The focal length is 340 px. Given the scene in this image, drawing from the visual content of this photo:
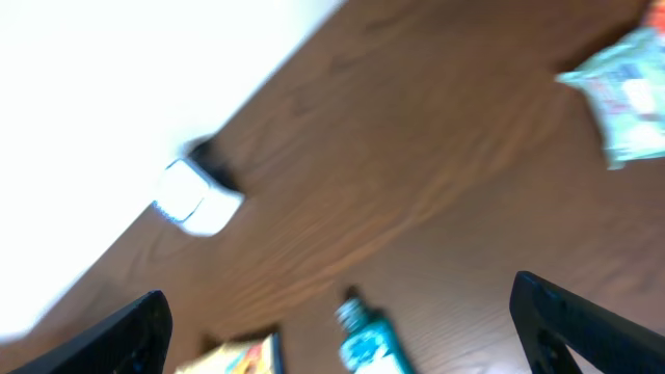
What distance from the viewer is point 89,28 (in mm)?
373

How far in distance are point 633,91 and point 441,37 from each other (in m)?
0.223

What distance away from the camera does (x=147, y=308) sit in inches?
3.29

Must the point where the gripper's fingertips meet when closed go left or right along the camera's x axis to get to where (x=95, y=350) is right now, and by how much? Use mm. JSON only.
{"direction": "left", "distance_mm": 46}

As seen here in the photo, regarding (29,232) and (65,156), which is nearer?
(65,156)

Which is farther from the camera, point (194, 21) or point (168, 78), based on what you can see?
point (168, 78)

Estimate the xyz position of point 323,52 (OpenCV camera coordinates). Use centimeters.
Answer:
(-0.9, -21.4, 54.0)

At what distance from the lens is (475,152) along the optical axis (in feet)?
1.386

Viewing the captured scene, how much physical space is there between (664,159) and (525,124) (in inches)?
5.11

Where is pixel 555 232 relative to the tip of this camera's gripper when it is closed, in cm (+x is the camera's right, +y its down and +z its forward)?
(25.2, 1.7, 27.9)

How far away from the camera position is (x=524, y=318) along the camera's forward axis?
0.088 meters

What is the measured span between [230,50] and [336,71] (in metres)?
0.160

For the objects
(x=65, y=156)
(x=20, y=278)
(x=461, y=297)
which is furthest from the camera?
(x=20, y=278)

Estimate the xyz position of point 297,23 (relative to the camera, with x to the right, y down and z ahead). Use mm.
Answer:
(-48, -243, 503)

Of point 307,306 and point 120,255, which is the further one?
point 120,255

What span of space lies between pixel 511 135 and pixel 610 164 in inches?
3.98

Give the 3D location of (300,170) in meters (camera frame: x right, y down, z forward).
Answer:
(-0.046, -0.023, 0.540)

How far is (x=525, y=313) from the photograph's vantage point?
87 millimetres

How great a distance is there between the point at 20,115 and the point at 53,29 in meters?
0.137

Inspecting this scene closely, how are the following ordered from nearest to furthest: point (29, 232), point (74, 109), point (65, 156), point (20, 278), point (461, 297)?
point (461, 297) < point (74, 109) < point (65, 156) < point (29, 232) < point (20, 278)

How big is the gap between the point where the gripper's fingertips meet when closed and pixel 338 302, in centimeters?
41.7

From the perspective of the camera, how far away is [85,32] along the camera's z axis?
1.228 ft

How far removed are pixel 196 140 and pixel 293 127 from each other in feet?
0.638

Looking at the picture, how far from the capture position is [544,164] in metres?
0.385

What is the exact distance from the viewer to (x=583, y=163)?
0.368 metres

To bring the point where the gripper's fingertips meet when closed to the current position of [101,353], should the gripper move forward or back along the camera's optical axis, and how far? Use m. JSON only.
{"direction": "back", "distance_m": 0.028}

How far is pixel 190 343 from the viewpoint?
2.032 feet
